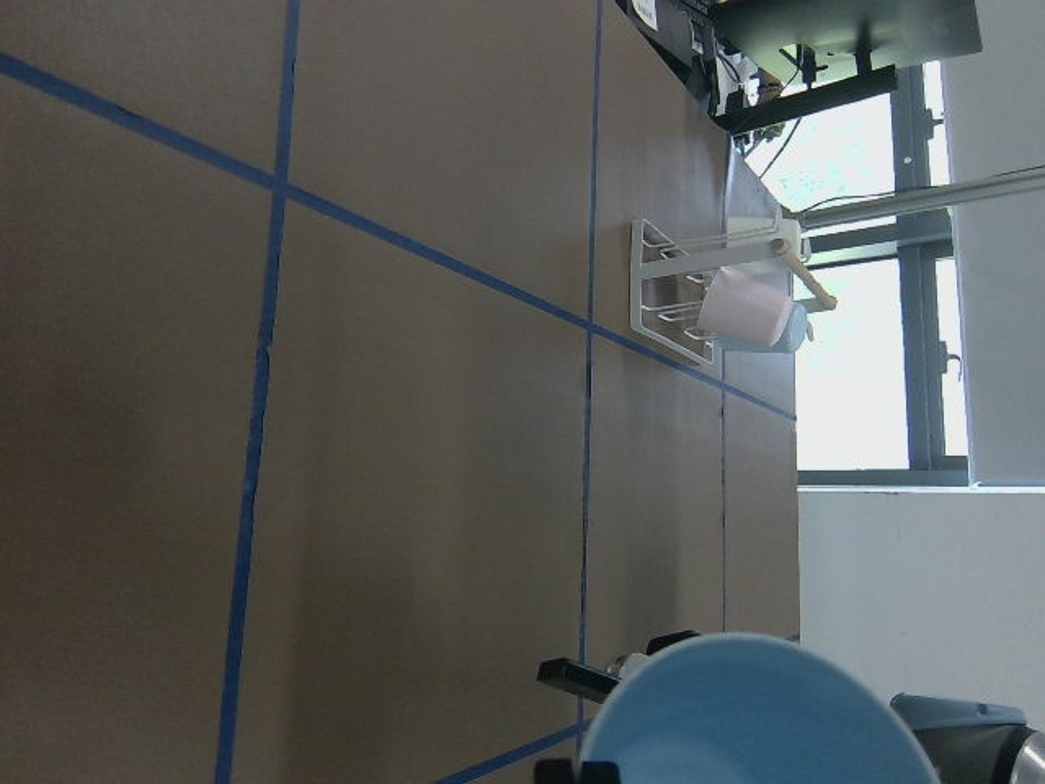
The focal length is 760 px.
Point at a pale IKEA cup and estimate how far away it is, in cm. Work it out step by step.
Position in the image: (742, 309)
Opposite edges: (705, 294), (784, 326)
Size in pixels = √((784 - 705)² + (326 - 294)²) = 85 px
Physical size ≈ 9.0 cm
Depth = focal length × physical size / size in pixels = 760 × 9.0 / 85 = 80.5 cm
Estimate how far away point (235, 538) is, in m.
0.431
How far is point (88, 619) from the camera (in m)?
0.363
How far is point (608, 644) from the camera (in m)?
0.787
